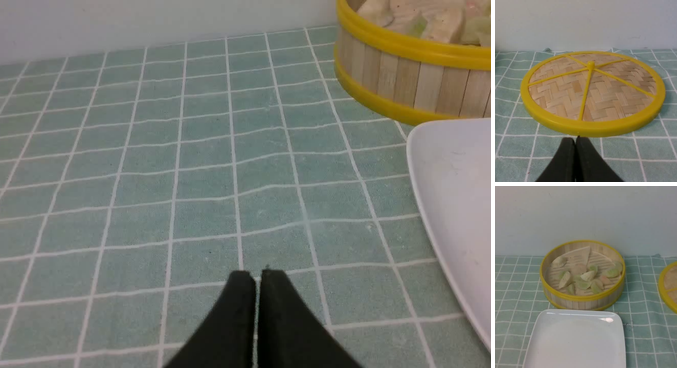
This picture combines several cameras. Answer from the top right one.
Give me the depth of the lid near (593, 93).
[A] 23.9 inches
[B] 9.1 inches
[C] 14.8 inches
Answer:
[C] 14.8 inches
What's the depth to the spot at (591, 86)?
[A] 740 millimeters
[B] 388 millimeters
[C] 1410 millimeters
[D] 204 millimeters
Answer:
[B] 388 millimeters
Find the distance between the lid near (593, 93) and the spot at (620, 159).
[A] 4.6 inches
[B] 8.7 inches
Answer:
[A] 4.6 inches
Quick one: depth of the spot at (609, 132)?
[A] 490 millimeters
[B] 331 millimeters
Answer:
[B] 331 millimeters
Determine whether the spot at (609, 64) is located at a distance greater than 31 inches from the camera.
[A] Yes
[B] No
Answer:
[B] No
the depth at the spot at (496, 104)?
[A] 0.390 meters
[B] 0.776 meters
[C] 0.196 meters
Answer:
[A] 0.390 meters
